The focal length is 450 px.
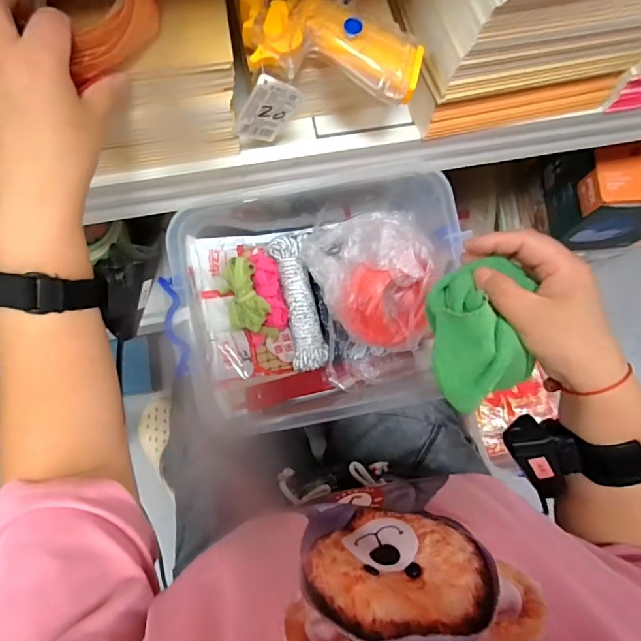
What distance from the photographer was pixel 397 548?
10.83 inches

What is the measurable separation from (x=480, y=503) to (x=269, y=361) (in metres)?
0.287

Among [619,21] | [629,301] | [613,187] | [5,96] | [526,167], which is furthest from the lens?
[629,301]

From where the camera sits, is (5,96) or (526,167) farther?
(526,167)

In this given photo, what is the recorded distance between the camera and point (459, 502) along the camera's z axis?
0.302 meters

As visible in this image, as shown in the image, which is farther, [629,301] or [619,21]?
[629,301]

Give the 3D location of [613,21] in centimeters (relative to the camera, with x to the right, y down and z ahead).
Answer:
(25.9, -26.6, 44.3)

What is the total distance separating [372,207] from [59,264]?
40.6cm

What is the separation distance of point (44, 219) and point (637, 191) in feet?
2.329

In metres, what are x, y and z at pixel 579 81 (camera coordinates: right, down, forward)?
(0.254, -0.235, 0.486)

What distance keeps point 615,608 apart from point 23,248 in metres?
0.379

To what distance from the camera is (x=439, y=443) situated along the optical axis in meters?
0.559

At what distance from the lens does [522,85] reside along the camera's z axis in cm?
51.8

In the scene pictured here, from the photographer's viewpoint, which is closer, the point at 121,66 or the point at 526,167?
the point at 121,66

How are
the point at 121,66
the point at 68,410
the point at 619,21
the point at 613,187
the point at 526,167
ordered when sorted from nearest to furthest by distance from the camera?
the point at 68,410, the point at 121,66, the point at 619,21, the point at 613,187, the point at 526,167

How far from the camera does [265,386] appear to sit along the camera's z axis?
0.497 m

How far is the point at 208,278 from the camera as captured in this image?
497 mm

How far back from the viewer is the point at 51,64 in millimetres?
271

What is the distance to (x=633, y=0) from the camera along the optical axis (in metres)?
0.426

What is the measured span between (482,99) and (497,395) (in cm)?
62.0

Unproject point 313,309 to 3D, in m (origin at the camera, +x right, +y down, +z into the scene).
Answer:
(-0.012, -0.011, 0.531)

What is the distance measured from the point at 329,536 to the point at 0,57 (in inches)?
13.75

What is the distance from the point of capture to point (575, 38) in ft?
1.545
